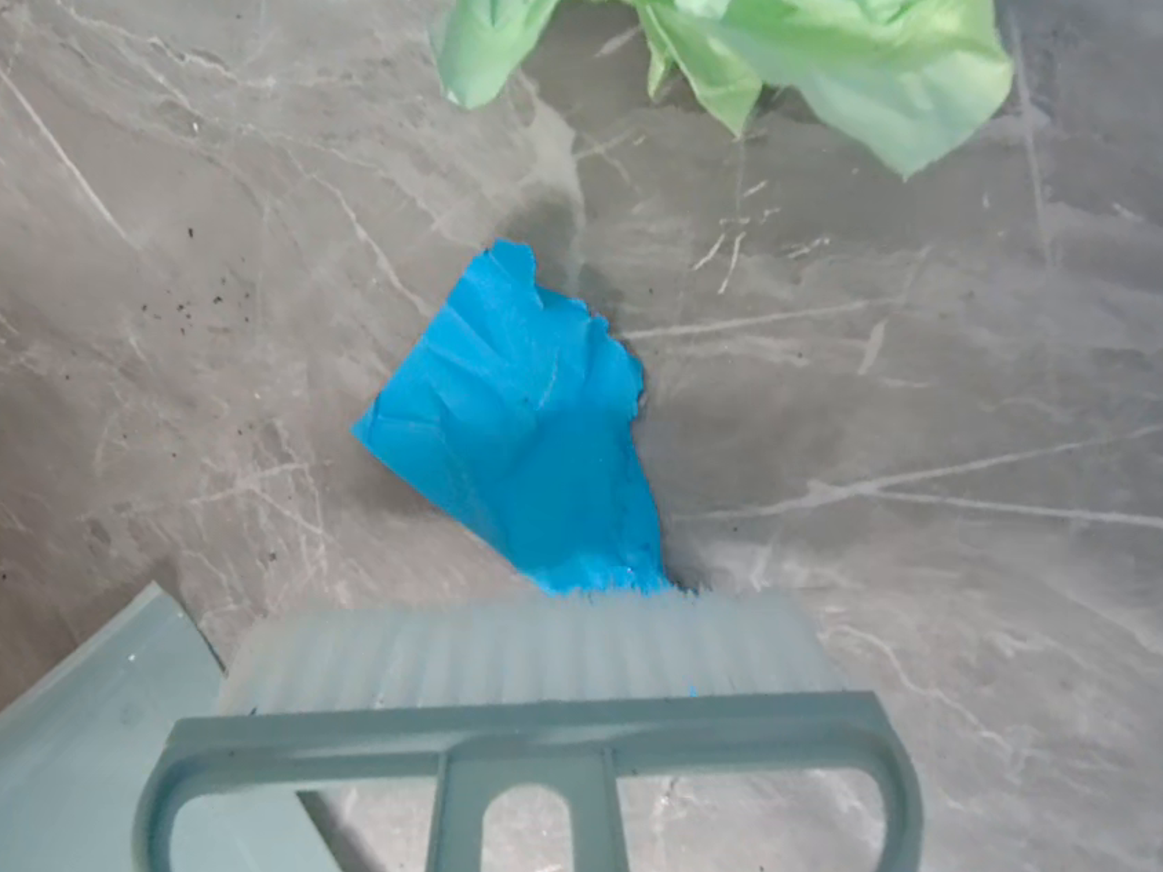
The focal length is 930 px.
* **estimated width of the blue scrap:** 2.6 inches.
